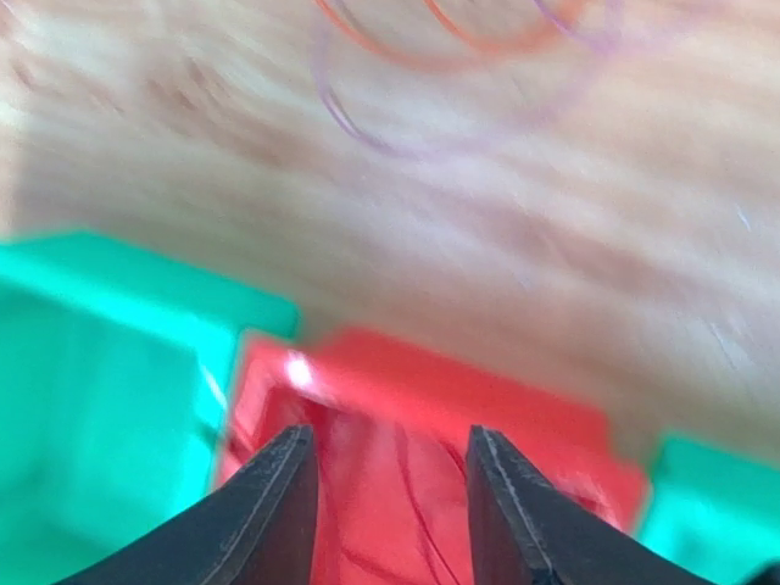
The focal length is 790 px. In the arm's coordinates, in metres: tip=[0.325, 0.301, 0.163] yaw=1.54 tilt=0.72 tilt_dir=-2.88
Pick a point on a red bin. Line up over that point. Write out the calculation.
Red bin: at (427, 404)
Where the gripper would land: (492, 321)
Gap right in the image ≈ -0.008 m
Gap up in the image ≈ -0.011 m
Image right, in the arm's axes = (cos(yaw), sin(yaw)) = (cos(1.54), sin(1.54)) = (0.031, 1.000)
Image up, in the arm's axes = (-sin(yaw), cos(yaw)) = (-1.000, 0.031)
Move = gap right × image right + gap up × image up = -0.008 × (0.031, 1.000) + (-0.011) × (-1.000, 0.031) = (0.011, -0.008) m
Goal = tip + move = (0.325, 0.301) + (0.011, -0.008) = (0.336, 0.293) m
Length of the move = √(0.011² + (-0.008)²) = 0.014 m
Lined up already (within 0.02 m)? 0.014 < 0.02, so yes
